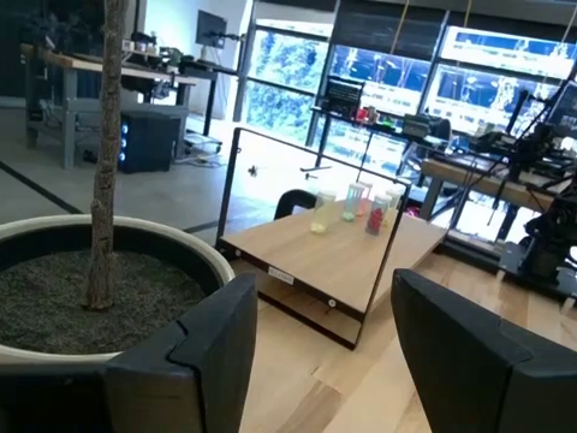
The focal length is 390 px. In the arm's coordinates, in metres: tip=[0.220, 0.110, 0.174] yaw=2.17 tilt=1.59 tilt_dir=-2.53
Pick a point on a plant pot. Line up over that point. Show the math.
Plant pot: pixel (18, 241)
Spot straight below the gripper: below the picture
Offset right in the picture: about -0.139 m
Offset up in the picture: about 0.083 m
Picture right, in the arm's axes = (cos(yaw), sin(yaw)) = (cos(2.17), sin(2.17)) = (-0.564, 0.826)
Picture up, in the arm's axes = (-sin(yaw), cos(yaw)) = (-0.826, -0.564)
Move = offset right * picture right + offset up * picture up = -0.139 * (-0.564, 0.826) + 0.083 * (-0.826, -0.564) = (0.010, -0.162) m
Target = tip + move = (0.220, 0.110) + (0.010, -0.162) = (0.230, -0.052) m
Distance to move = sqrt(0.010^2 + (-0.162)^2) = 0.162 m
Lined up before moving (within 0.02 m)? 0.162 >= 0.02, so no
